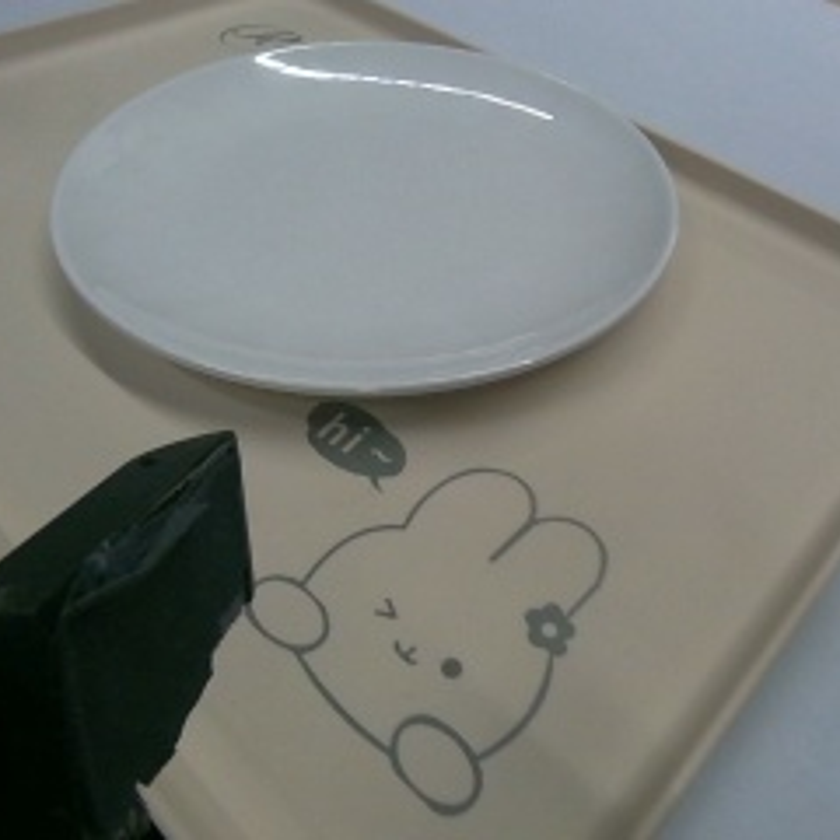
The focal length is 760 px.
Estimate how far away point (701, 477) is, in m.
0.20
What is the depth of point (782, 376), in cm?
23.2
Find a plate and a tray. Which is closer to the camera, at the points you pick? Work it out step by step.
Plate: at (362, 211), depth ≈ 27.1 cm
Tray: at (799, 351), depth ≈ 24.0 cm
Compare the depths: 24.0 < 27.1
Closer to the camera: tray
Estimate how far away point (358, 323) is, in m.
0.23
